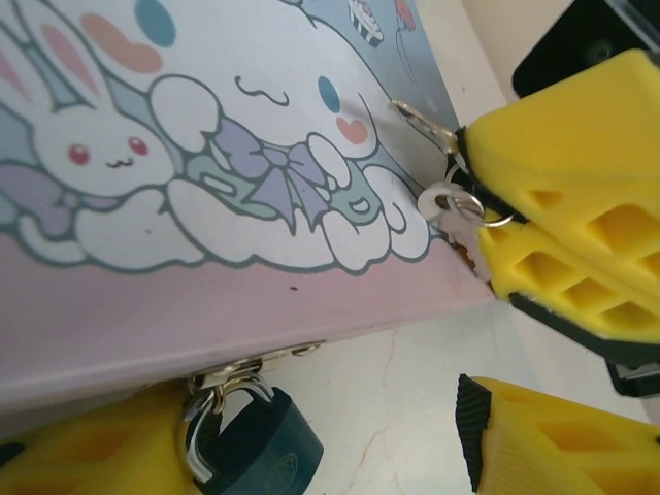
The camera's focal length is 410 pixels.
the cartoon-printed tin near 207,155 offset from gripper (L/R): left by 0.018 metres
